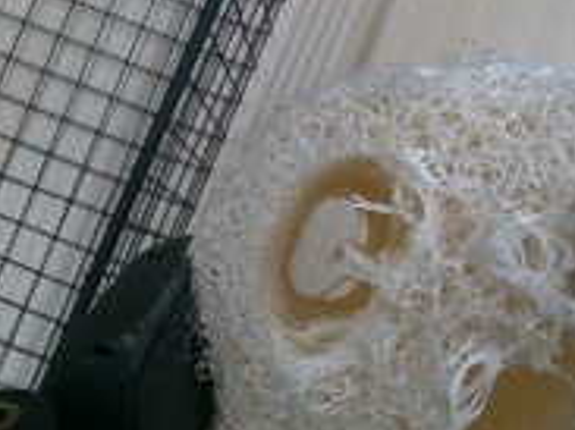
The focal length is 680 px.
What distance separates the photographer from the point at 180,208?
238 millimetres

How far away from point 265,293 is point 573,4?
20.7 cm

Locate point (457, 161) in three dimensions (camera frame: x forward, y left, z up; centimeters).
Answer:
(7.4, -1.9, 0.6)

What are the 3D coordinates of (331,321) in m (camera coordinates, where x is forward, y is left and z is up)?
(0.078, -0.005, -0.012)

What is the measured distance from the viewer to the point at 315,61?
0.240m

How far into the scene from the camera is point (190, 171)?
23.9cm

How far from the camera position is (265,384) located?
0.261 feet

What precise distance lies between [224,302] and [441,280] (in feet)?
0.084

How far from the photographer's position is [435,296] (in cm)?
7.4

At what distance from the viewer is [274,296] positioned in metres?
0.081

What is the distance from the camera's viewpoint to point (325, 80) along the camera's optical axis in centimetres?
23.9

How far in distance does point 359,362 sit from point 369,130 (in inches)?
1.03

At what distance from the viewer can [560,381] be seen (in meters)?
0.076

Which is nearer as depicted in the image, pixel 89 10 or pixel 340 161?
pixel 340 161

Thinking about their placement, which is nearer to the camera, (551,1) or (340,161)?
(340,161)

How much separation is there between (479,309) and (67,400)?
44mm

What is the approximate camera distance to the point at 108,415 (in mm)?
70

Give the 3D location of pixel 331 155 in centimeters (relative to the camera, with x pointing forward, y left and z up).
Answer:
(7.8, -0.5, 0.7)

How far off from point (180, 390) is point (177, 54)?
0.181 meters

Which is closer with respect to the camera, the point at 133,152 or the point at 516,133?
the point at 516,133
